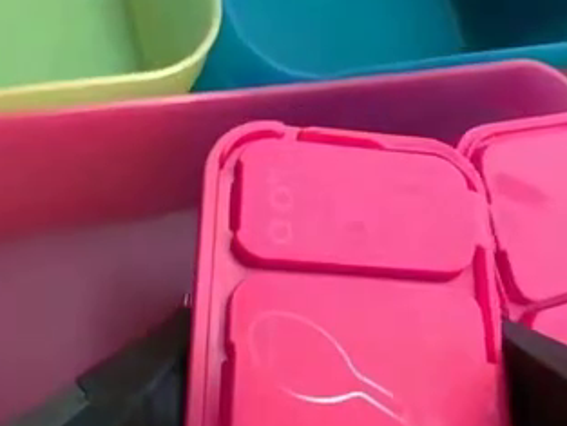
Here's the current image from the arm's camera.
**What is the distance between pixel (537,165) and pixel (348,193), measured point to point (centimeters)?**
5.4 centimetres

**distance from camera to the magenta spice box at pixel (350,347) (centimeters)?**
7.9 centimetres

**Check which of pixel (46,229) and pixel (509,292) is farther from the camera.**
Pixel (46,229)

